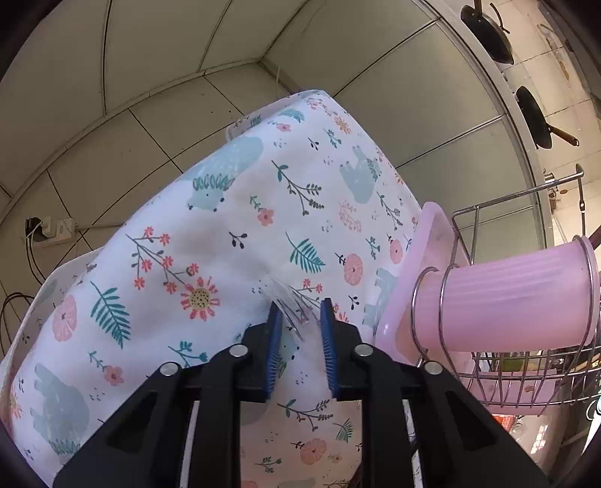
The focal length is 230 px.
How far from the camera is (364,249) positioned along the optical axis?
173 millimetres

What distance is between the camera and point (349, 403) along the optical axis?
139 mm

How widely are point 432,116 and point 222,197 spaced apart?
85.9cm

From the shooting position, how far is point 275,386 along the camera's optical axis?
11.5cm

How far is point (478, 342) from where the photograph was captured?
0.098m

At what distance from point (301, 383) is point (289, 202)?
0.112 meters

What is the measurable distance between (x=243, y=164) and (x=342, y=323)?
101mm

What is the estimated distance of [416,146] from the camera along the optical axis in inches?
30.09

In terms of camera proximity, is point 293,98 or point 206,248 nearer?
point 206,248

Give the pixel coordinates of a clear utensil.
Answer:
(291, 304)

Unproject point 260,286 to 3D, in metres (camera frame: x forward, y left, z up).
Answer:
(0.123, 0.022, -0.021)

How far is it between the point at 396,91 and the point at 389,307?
2.741 ft

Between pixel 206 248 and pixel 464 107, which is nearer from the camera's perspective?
pixel 206 248

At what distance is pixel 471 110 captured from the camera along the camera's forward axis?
526 millimetres

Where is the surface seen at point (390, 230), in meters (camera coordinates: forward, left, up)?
(0.198, -0.080, 0.015)

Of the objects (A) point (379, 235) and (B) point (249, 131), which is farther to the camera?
(A) point (379, 235)

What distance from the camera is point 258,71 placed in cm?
80.2

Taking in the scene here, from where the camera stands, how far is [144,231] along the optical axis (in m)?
0.091
